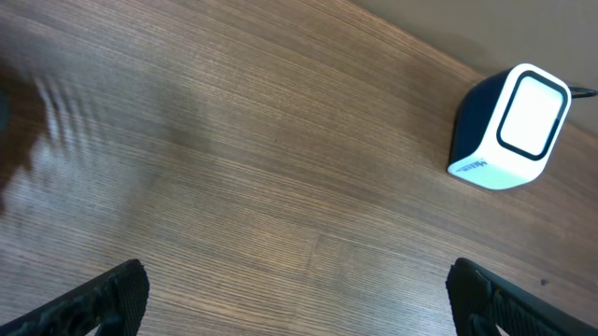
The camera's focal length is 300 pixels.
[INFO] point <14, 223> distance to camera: 23.7 centimetres
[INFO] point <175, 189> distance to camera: 27.6 centimetres
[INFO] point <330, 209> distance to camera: 31.6 centimetres
